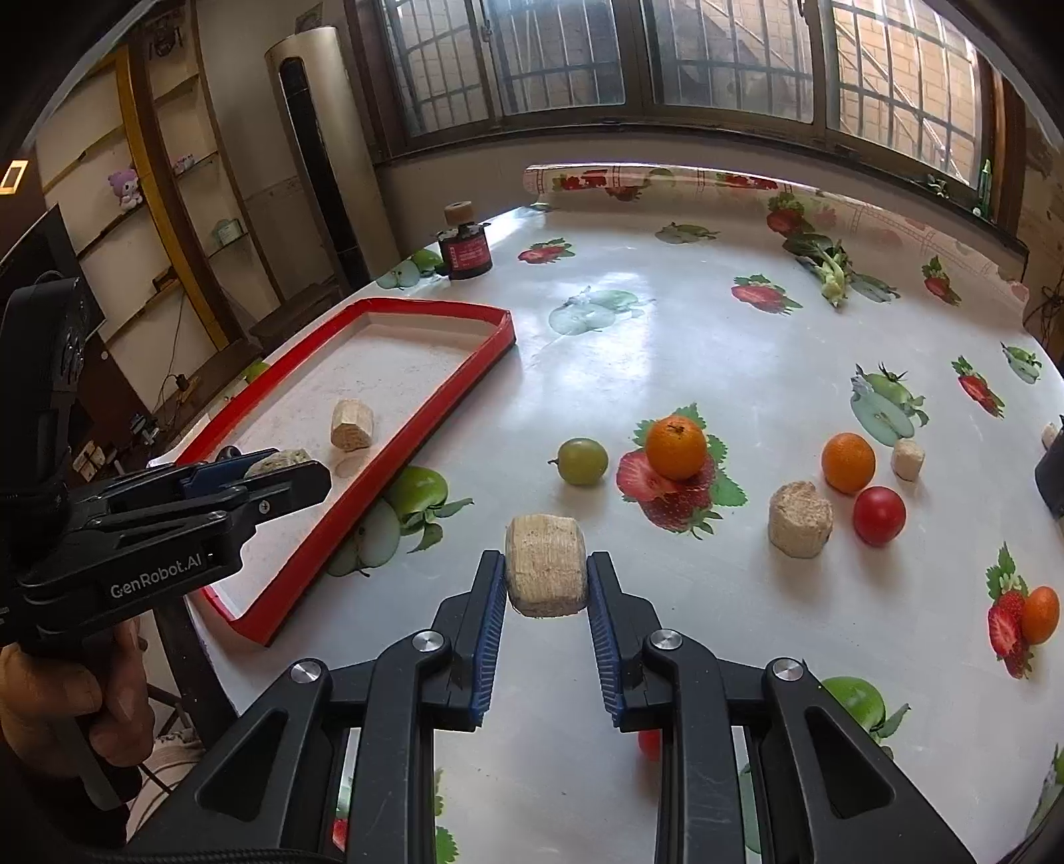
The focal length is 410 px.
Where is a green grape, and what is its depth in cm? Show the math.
Location: (582, 460)
Endpoints: (558, 451), (605, 473)
Span in the image = √((605 - 558)² + (473 - 451)²) = 52 px
True span ≈ 2.8 cm
Distance from the camera = focal length · true span / span in the image = 410 · 2.8 / 52 = 22.1 cm
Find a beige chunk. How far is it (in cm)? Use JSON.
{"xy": [800, 519], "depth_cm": 16.5}
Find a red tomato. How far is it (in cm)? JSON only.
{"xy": [880, 516], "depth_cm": 16.0}
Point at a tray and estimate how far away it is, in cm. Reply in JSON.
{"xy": [426, 432], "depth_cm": 26.4}
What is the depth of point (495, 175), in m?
1.44
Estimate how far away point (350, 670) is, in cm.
6.8
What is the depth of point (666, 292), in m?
0.37
